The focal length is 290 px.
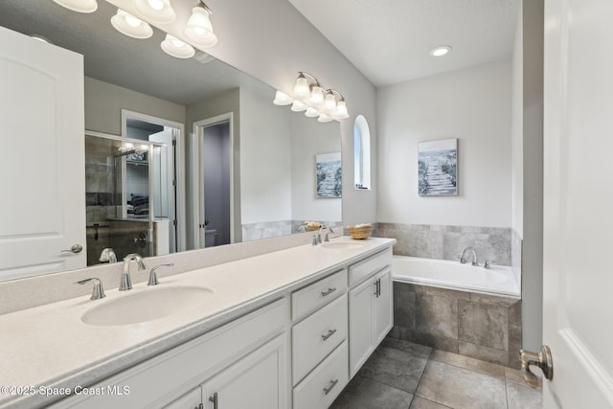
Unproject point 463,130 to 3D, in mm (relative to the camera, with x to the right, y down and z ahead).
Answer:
(1649, -777, 3012)

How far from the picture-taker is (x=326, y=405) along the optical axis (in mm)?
1453

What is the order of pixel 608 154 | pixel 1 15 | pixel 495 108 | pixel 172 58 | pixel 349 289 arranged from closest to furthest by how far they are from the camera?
1. pixel 608 154
2. pixel 1 15
3. pixel 172 58
4. pixel 349 289
5. pixel 495 108

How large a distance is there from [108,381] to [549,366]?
942 mm

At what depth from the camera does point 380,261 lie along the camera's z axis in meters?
2.22

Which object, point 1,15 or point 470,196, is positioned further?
point 470,196

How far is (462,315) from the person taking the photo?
232cm

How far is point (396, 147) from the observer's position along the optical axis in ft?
11.1

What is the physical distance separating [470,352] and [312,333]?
167 cm

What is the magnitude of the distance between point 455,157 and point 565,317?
111 inches

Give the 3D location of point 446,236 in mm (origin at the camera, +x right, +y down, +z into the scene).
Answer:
(1526, 344, 3109)

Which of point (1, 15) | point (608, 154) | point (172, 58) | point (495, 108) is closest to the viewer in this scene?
point (608, 154)

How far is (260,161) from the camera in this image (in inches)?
75.0

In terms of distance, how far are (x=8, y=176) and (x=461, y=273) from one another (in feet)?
10.8

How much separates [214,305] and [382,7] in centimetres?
223

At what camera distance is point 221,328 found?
88cm

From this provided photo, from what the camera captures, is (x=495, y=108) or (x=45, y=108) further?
(x=495, y=108)

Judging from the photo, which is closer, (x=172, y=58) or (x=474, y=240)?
(x=172, y=58)

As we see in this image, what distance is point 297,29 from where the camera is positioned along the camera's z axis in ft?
6.98

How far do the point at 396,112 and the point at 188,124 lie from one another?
8.65 feet

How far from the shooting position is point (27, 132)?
909mm

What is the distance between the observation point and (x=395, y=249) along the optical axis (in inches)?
134

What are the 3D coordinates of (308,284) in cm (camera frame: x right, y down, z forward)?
(1, 38, 133)
